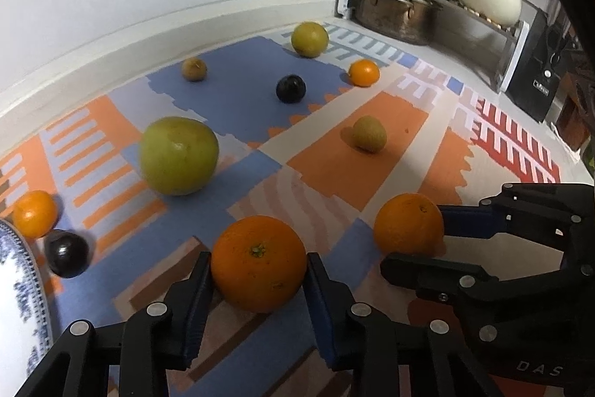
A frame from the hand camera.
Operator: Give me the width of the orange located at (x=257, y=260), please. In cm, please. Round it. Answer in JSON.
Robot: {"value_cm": 4}
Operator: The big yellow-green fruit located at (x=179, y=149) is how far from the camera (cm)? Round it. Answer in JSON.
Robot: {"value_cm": 14}
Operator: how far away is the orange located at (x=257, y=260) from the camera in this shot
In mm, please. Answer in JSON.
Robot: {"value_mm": 99}
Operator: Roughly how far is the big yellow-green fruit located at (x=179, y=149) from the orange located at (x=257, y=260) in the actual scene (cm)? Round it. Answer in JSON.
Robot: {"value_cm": 8}
